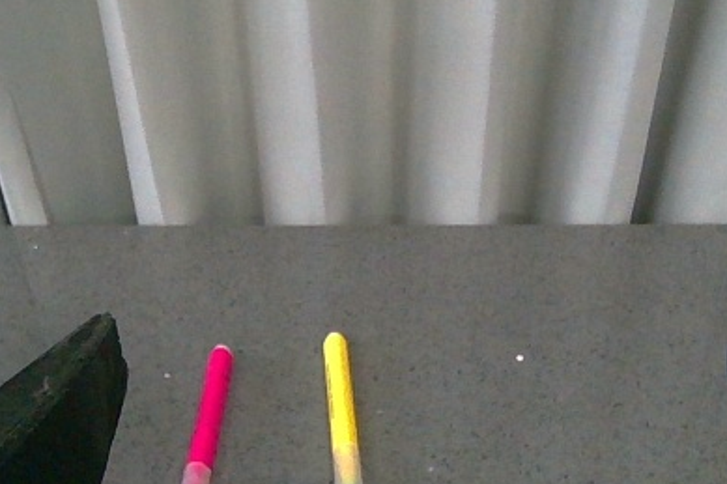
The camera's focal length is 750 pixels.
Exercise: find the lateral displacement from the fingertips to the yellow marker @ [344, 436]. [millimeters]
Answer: 15 millimeters left.
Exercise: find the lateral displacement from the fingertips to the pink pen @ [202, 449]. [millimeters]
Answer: 98 millimeters left.
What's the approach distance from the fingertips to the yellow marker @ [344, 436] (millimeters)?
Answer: That'd be 227 millimeters.
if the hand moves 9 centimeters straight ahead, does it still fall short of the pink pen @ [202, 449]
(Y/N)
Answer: Y
